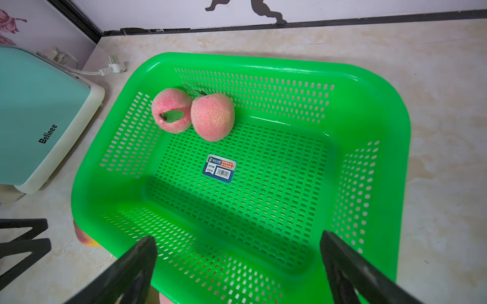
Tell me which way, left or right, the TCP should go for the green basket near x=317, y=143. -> right
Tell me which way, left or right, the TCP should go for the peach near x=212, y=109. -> left
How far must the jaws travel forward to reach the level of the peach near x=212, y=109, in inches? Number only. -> 7.5
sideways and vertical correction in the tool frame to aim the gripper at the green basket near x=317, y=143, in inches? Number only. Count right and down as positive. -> 4.8, 1.0
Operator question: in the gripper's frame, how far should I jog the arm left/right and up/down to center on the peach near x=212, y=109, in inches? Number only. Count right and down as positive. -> -1.6, -0.8
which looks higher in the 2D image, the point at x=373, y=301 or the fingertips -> the fingertips
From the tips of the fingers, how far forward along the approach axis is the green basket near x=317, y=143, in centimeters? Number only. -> 17.8
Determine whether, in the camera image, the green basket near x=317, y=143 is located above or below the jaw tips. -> above
